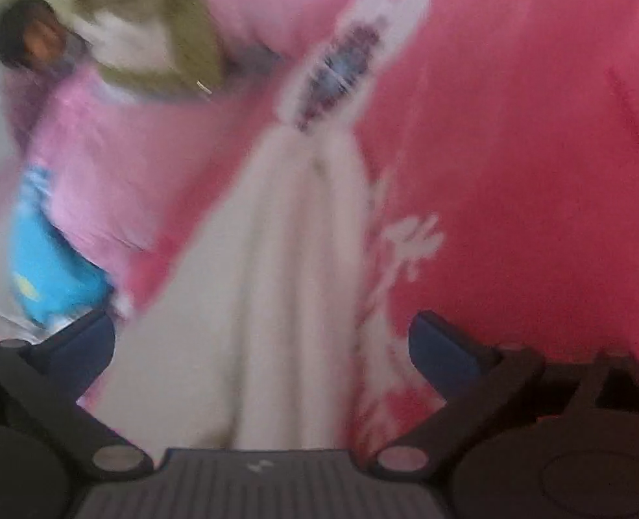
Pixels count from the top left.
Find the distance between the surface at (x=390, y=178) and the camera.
The depth at the surface at (x=390, y=178) is 23.7 centimetres.
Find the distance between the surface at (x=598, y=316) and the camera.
The depth at the surface at (x=598, y=316) is 10.8 centimetres.
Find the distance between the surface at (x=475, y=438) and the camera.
The depth at the surface at (x=475, y=438) is 6.9 centimetres.
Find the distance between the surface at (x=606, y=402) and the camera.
The depth at the surface at (x=606, y=402) is 7.9 centimetres.
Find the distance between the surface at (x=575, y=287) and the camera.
The depth at the surface at (x=575, y=287) is 11.8 centimetres.
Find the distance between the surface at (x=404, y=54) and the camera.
The depth at the surface at (x=404, y=54) is 31.0 centimetres.
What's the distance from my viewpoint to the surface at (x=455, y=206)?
The distance from the camera to the surface at (x=455, y=206) is 18.1 centimetres.
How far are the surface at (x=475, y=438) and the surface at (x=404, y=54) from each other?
distance from the surface at (x=475, y=438) to the surface at (x=404, y=54) is roughly 29.5 centimetres
